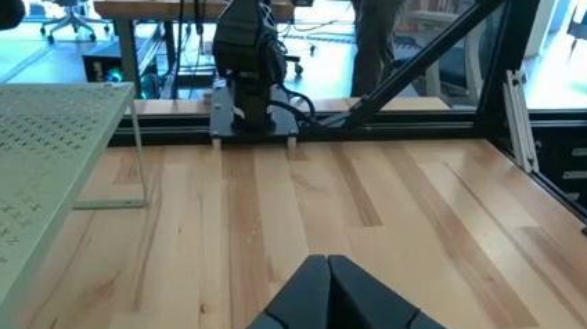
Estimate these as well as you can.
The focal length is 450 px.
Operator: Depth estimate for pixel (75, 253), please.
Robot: About 44.3 cm
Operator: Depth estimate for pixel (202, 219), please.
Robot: About 50.6 cm
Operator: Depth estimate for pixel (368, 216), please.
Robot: About 52.2 cm
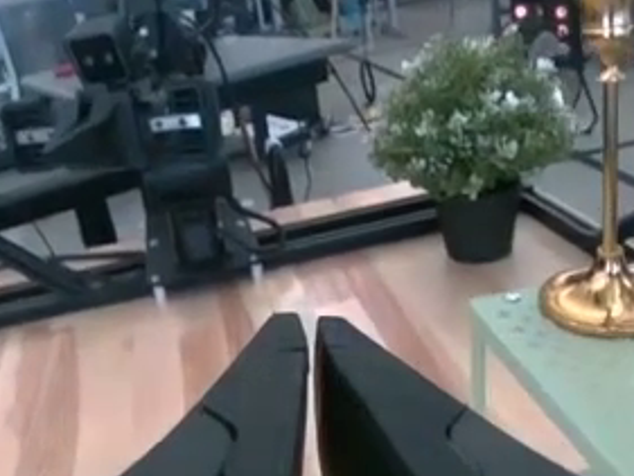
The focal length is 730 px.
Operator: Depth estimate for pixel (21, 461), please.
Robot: About 53.4 cm
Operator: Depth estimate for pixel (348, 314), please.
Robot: About 67.5 cm
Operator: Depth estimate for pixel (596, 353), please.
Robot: About 34.3 cm
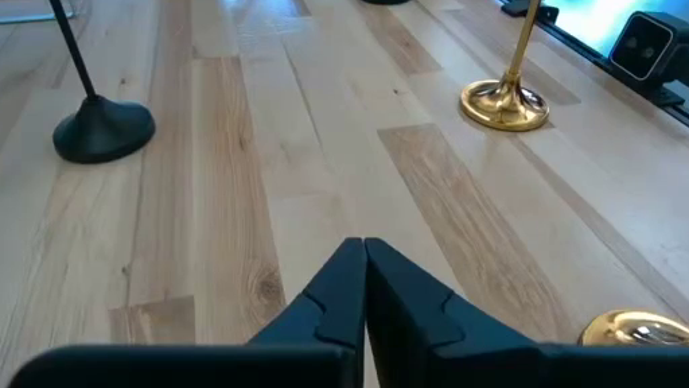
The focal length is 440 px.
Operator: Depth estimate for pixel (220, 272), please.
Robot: About 23.2 cm
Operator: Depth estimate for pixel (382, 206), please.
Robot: About 27.2 cm
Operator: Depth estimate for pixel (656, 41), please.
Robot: About 35.5 cm
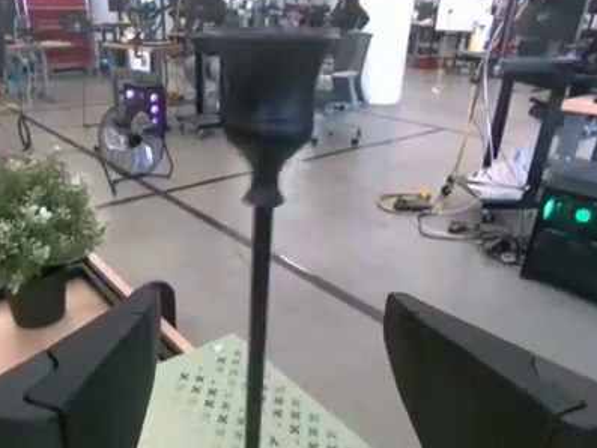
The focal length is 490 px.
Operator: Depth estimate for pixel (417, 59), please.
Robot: About 578.0 cm
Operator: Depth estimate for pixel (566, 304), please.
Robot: About 222.9 cm
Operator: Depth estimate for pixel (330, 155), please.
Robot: About 414.0 cm
